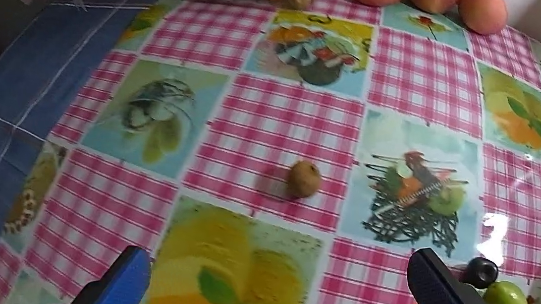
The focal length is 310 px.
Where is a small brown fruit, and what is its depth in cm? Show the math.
Location: (303, 181)
Endpoints: (303, 160), (303, 197)
Size in the image = 197 - 160 = 37 px
Actual size ≈ 2.6 cm
Depth = focal length × actual size / size in the image = 310 × 2.6 / 37 = 21.8 cm
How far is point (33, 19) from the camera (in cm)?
38.6
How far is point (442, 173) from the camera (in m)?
0.237
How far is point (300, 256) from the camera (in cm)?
21.0
